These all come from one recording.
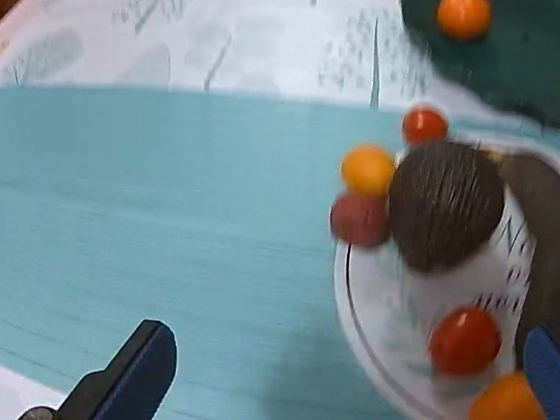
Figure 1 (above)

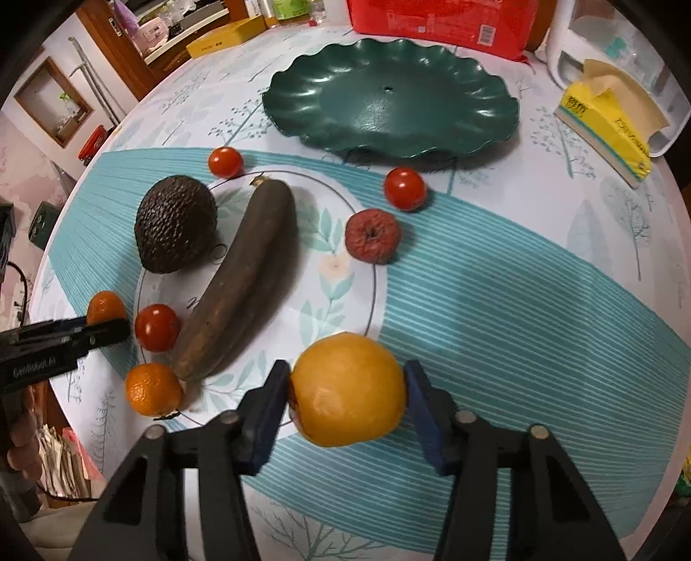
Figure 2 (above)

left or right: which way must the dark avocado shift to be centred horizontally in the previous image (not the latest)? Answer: Left.
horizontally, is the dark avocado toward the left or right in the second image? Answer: Left.
